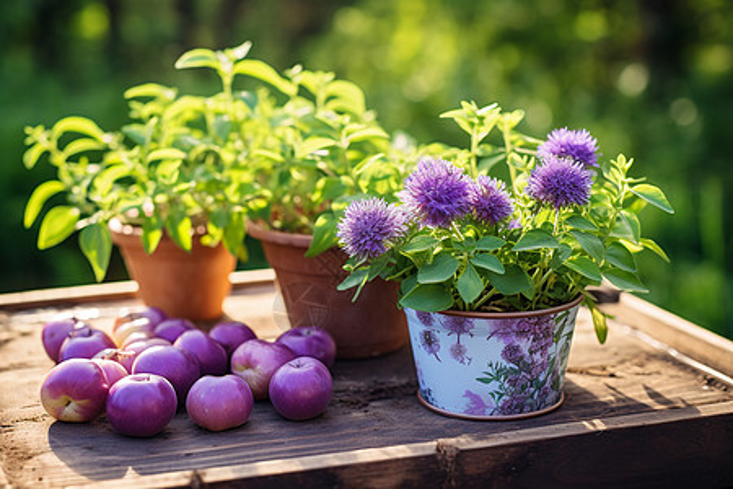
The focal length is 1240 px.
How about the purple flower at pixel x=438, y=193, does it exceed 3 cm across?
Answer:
Yes.
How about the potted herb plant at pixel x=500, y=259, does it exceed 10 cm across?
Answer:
Yes.
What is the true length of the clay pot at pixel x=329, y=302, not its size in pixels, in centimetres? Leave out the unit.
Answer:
16.5
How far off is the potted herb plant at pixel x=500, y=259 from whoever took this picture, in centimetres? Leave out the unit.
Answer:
92.5
